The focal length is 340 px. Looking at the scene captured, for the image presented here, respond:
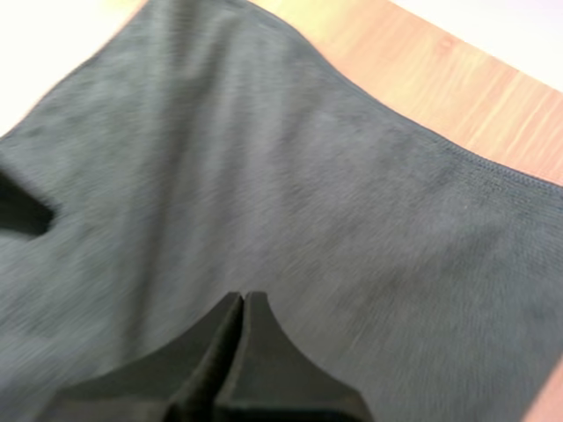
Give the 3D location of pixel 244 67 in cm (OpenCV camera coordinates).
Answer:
(-2.8, -10.3, 23.9)

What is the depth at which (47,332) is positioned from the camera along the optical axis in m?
0.206

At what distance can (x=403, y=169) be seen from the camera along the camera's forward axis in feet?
0.677

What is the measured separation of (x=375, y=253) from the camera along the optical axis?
19.5 centimetres

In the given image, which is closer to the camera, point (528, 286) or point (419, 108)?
point (528, 286)

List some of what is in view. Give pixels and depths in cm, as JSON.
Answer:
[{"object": "table", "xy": [457, 79], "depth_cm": 21.9}, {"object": "towel", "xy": [308, 202], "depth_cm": 20.8}]

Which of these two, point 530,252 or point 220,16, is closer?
point 530,252

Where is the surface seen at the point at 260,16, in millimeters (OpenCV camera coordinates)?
(-18, -146, 250)

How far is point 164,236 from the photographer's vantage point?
0.213 meters

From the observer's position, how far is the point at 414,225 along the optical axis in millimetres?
196

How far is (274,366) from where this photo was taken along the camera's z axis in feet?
0.216

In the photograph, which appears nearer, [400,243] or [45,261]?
[400,243]

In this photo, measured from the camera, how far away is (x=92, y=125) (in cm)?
24.2

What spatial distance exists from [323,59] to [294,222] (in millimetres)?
118

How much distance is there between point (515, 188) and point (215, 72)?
207mm

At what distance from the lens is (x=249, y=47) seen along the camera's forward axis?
244 millimetres

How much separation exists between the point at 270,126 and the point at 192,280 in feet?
0.361

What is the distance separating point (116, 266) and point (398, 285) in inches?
6.69
